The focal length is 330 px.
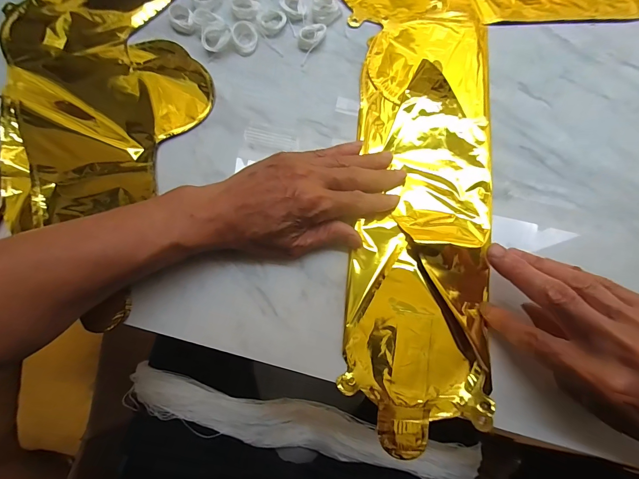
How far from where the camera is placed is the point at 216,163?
1.075 ft

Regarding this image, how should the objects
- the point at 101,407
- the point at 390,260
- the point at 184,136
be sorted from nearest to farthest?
1. the point at 390,260
2. the point at 184,136
3. the point at 101,407

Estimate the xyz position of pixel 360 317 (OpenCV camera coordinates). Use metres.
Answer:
(0.035, 0.068, 0.287)

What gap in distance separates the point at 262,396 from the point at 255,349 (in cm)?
28.2

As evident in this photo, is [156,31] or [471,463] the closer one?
[156,31]

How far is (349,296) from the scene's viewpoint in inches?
11.47

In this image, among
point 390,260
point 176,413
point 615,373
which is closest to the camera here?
point 615,373

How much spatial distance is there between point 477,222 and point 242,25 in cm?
31.4

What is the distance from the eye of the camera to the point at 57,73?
0.358 metres

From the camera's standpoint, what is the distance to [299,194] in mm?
262

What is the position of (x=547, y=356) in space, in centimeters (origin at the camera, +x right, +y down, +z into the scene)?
(16.0, 8.2, 23.5)

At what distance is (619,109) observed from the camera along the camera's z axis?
1.109 feet

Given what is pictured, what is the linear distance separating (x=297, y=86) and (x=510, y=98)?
21.7 cm

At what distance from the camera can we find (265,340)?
28.5 cm

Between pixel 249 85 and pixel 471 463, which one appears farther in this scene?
pixel 471 463

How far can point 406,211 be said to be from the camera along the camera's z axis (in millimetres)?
313

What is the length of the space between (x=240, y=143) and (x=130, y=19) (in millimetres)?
203

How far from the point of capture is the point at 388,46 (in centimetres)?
35.2

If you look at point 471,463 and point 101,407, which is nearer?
point 471,463

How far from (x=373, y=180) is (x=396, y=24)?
19.2cm

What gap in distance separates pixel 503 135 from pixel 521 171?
40 mm

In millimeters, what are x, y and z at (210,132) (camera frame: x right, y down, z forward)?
(-112, -110, 336)

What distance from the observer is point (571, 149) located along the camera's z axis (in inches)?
12.95
